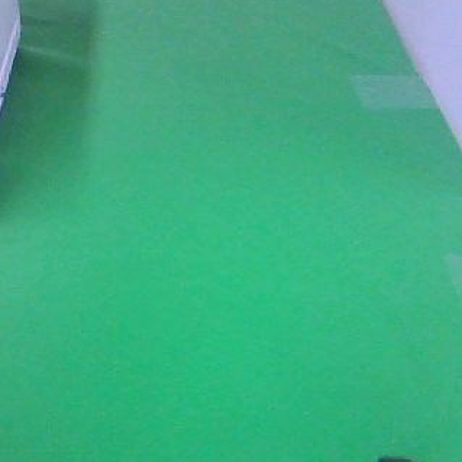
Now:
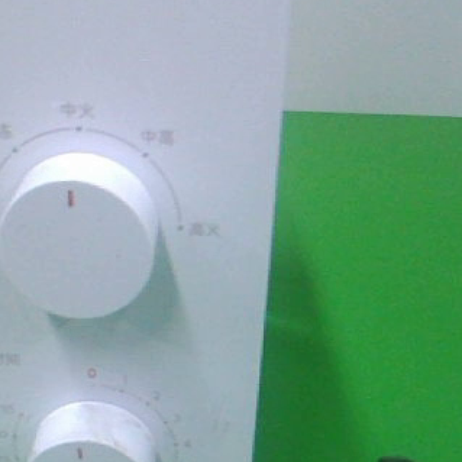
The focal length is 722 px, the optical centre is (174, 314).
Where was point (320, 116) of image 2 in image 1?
out of view
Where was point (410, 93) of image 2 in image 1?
out of view
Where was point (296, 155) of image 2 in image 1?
out of view
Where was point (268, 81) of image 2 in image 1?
out of view
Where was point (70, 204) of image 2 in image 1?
out of view
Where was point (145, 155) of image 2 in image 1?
out of view
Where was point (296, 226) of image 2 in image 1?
out of view
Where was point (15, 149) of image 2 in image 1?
out of view
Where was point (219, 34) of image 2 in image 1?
out of view
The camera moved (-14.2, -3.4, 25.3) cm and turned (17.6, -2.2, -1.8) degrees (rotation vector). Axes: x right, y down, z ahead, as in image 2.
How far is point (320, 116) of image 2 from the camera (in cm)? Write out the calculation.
Match in image 1: out of view, so can't triangulate
Estimated depth ≈ 88.3 cm
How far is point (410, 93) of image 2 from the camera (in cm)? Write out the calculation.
Match in image 1: out of view, so can't triangulate
Estimated depth ≈ 84.4 cm
